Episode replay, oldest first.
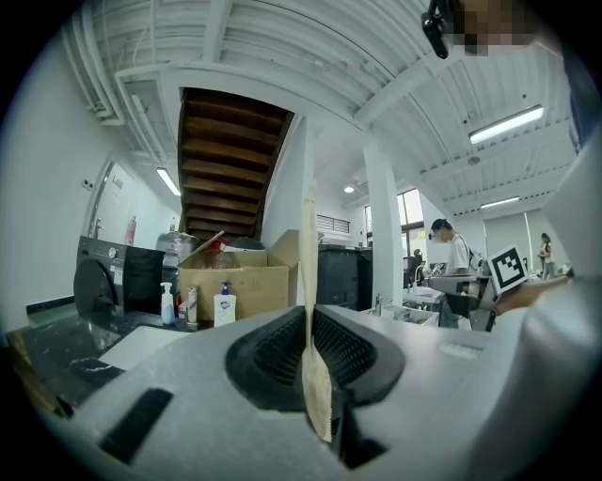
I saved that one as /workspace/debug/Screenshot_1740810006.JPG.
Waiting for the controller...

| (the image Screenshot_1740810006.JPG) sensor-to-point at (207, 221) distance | 2.19 m |
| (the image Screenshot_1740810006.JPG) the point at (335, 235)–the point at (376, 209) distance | 4.47 m |
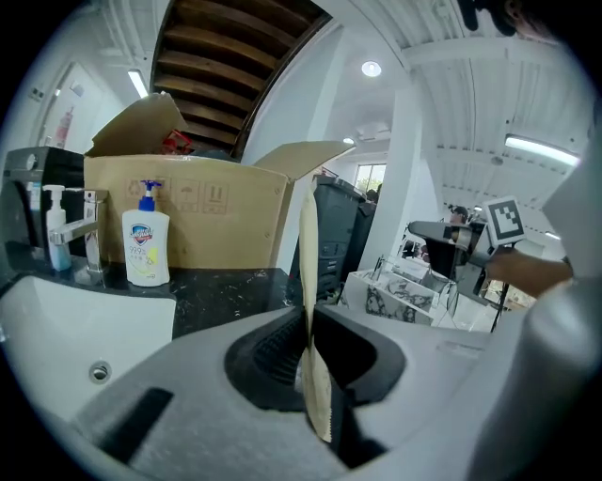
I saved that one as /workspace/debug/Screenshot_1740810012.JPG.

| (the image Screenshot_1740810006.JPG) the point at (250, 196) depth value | 2.00 m |
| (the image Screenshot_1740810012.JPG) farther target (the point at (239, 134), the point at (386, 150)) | the point at (386, 150) |
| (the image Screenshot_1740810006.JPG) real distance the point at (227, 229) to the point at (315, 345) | 2.64 m |
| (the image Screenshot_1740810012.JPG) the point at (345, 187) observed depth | 0.90 m |
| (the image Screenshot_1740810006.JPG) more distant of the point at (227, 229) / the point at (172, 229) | the point at (227, 229) |
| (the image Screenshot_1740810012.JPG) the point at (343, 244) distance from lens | 1.12 m |
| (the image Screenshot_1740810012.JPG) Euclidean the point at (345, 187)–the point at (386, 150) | 5.49 m |
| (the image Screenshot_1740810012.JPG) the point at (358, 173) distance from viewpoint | 5.84 m |
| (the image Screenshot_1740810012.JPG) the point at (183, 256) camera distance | 0.28 m |
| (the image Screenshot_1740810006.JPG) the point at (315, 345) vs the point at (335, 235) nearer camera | the point at (315, 345) |
